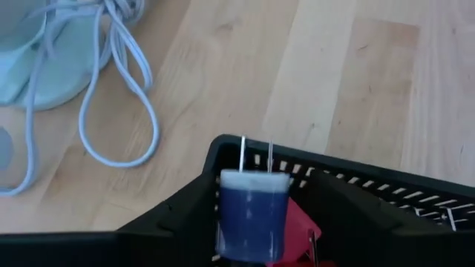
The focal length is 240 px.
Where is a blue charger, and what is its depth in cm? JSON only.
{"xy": [252, 215], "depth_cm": 9.1}
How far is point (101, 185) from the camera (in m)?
0.176
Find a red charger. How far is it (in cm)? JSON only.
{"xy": [301, 222], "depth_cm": 11.9}
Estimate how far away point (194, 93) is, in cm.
19.0
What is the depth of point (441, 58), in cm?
17.3
